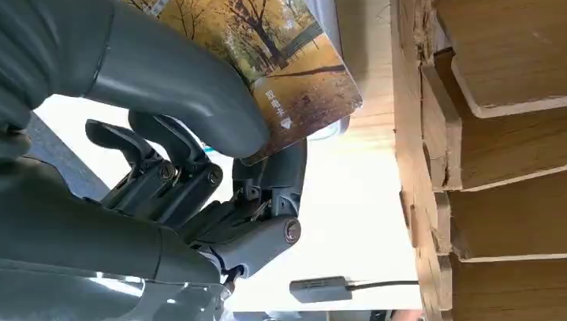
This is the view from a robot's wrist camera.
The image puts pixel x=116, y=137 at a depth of 15.2 cm.
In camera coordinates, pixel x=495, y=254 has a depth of 10.8 cm.
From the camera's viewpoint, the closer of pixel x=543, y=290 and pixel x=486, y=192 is pixel x=486, y=192.
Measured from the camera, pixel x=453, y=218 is 12.0 cm away.
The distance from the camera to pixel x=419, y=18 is 10.3 cm.
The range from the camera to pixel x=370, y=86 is 19.2 cm.
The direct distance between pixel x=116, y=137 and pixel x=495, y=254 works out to 15.4 cm.
